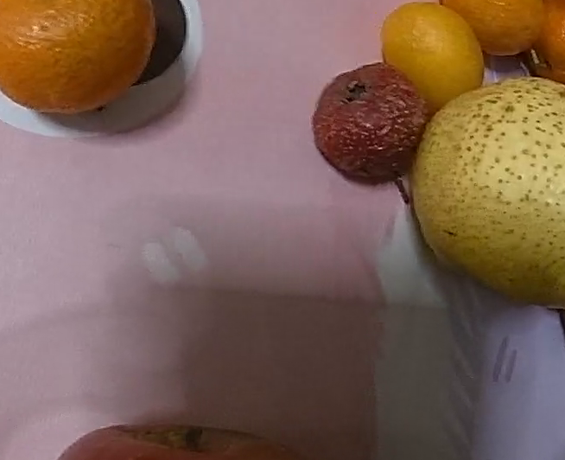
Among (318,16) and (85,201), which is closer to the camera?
(85,201)

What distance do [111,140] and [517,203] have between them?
0.324 ft

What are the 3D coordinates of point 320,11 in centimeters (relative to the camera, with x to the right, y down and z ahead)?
(1.5, -7.3, 16.6)

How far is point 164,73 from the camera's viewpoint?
0.141 metres

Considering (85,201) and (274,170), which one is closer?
(85,201)

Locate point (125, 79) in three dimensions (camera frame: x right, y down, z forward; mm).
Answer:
(-33, -35, 115)

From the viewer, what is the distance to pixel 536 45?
0.189 m

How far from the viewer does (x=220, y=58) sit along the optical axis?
5.84 inches

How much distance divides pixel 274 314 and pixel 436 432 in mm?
77

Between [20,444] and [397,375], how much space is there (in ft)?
0.380

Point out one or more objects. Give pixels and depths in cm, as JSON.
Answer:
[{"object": "yellow pear", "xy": [529, 191], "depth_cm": 11.1}, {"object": "lone orange", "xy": [66, 29], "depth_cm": 10.0}]

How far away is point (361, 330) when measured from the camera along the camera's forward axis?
0.523ft

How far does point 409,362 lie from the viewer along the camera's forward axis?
16.7 cm

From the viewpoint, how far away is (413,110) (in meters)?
0.142

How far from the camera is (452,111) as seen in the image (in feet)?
0.436

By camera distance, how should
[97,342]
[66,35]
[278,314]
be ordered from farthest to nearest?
[278,314]
[97,342]
[66,35]

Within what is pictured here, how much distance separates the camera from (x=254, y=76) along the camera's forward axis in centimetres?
15.2
